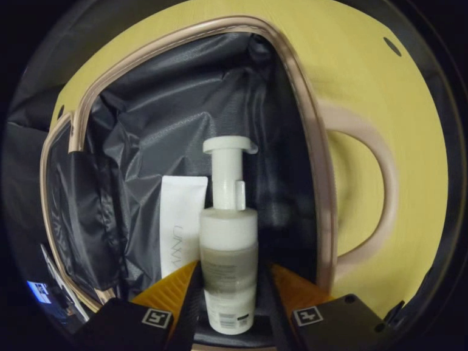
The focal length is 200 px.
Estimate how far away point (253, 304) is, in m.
0.124
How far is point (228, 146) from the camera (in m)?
0.117
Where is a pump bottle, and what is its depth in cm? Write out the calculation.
Position in the image: (227, 241)
Edges: (199, 236), (257, 234)
Span in the image = sqrt((257 - 199)**2 + (236 - 234)**2) = 58 px
Physical span ~ 3.6 cm
Distance = focal length * physical span / span in the image = 200 * 3.6 / 58 = 12.4 cm
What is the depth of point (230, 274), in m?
0.115
